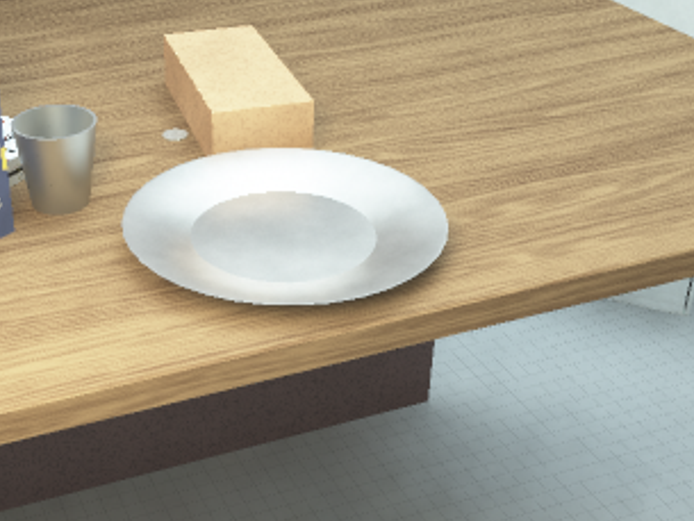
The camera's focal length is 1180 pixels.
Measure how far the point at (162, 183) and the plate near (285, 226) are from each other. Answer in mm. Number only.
121
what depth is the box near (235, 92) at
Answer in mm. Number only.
1115
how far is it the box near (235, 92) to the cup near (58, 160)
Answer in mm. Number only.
209
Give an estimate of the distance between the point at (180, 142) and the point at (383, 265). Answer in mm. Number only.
304
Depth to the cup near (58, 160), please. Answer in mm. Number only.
977
